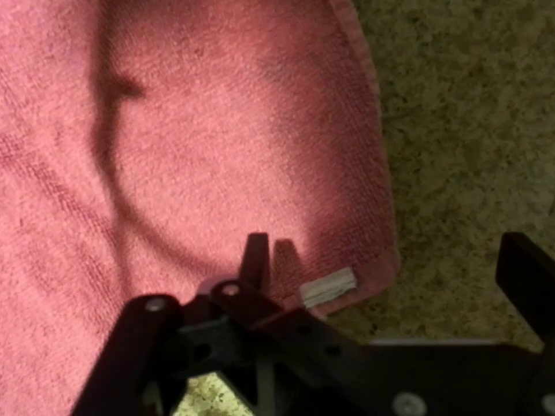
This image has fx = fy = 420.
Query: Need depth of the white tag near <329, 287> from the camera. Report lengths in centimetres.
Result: It's about 17.3 centimetres away.
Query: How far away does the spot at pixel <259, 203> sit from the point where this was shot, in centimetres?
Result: I'd estimate 18.9 centimetres.
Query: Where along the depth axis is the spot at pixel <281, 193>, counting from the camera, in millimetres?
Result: The spot at pixel <281, 193> sits about 188 millimetres away.
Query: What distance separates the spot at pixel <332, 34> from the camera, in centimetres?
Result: Close to 17.8 centimetres.
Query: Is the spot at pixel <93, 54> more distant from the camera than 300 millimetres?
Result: nope
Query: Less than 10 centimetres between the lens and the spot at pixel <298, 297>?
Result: nope
